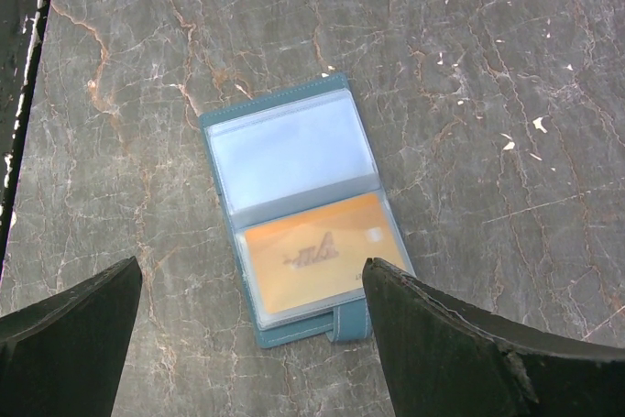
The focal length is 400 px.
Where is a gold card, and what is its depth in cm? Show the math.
Pixel: (312, 247)
Endpoints: (254, 273), (394, 231)
Size in pixels = sqrt((394 - 254)**2 + (273 - 231)**2) = 146 px
Physical size ~ 8.8 cm
Distance = focal length * physical size / size in pixels = 400 * 8.8 / 146 = 24.1 cm
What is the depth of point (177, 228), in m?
0.261
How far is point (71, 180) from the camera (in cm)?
27.1
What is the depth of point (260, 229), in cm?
24.6
